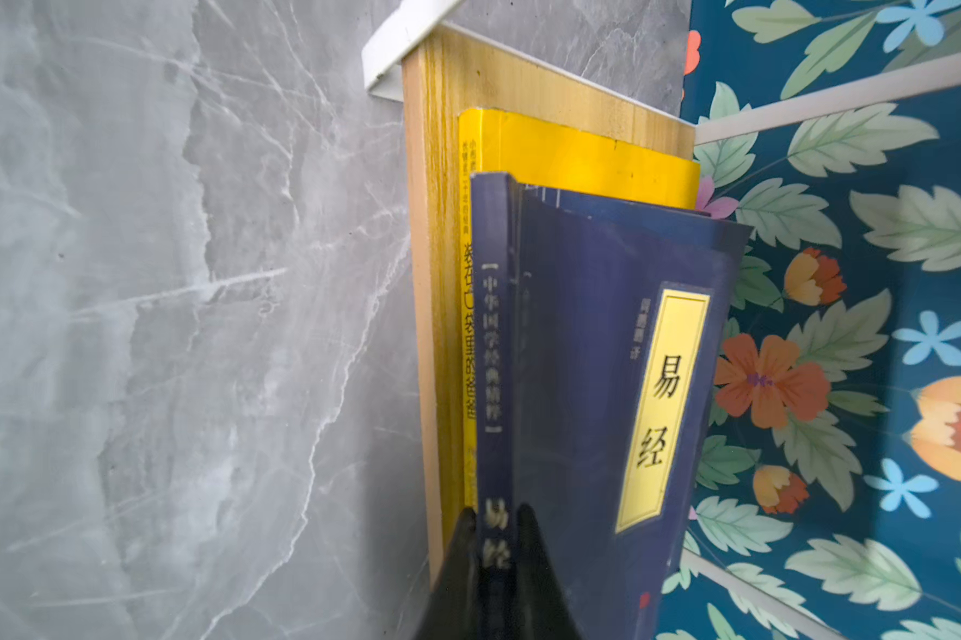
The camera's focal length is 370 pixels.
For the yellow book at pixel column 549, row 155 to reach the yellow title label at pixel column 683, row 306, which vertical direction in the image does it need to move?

down

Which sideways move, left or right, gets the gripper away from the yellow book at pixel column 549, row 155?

left

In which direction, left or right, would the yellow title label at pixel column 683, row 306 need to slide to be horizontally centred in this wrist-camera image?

left

